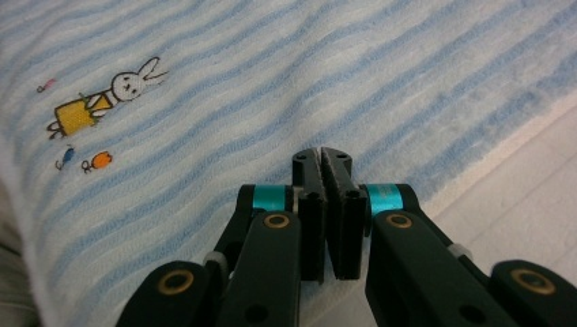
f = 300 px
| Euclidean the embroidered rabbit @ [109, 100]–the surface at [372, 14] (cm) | 14.0 |
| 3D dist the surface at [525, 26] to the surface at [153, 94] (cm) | 18.3 |
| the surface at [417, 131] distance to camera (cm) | 12.0 |
